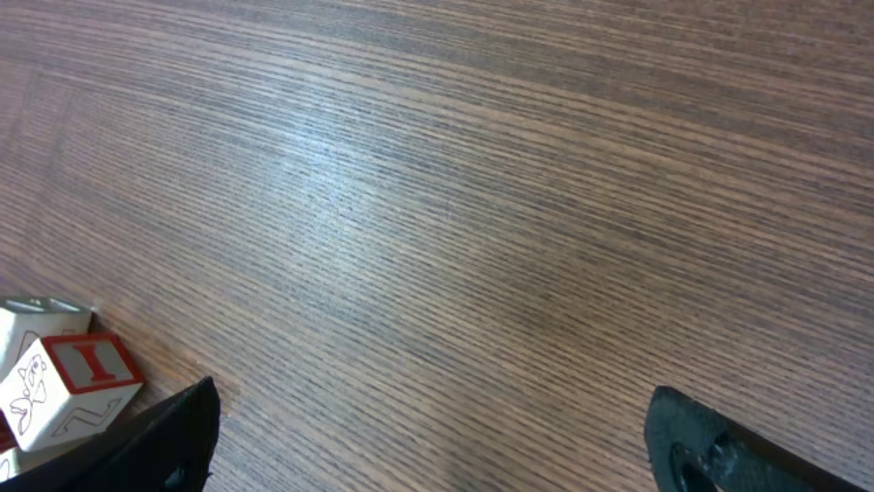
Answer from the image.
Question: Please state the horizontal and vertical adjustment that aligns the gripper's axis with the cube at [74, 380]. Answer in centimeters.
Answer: You'd move 13.2 cm to the left and 4.2 cm down.

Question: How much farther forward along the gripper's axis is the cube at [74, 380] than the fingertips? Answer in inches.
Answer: Something like 2.1 in.

